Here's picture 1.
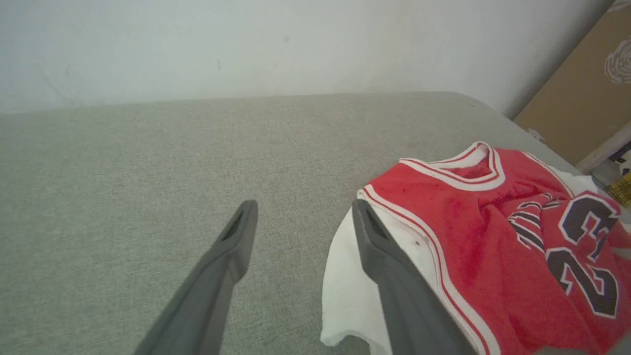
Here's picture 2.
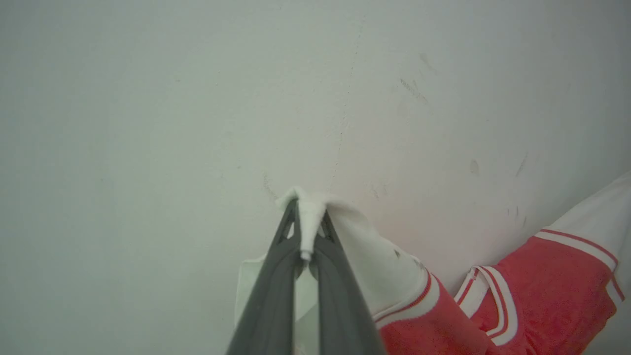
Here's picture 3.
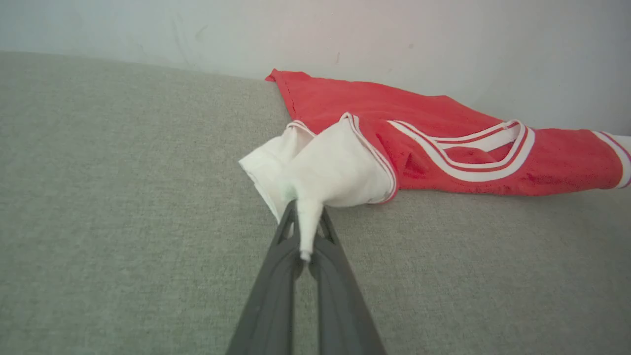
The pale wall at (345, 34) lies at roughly 40.6 cm from the camera.
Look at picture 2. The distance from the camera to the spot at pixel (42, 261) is 19.5 cm.
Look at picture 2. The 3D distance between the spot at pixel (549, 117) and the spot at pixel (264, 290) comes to 30.5 cm.
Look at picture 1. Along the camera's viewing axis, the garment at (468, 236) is 20.5 cm out.
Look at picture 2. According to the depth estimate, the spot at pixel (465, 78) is 20.7 cm from the camera.
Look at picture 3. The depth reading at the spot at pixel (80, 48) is 37.1 cm.
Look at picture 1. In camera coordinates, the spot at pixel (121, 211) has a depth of 18.4 cm.
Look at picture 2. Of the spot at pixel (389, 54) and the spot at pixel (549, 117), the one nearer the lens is the spot at pixel (389, 54).
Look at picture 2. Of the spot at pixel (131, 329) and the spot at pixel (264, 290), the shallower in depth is the spot at pixel (264, 290).
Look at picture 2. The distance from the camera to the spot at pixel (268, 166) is 20.2 cm.
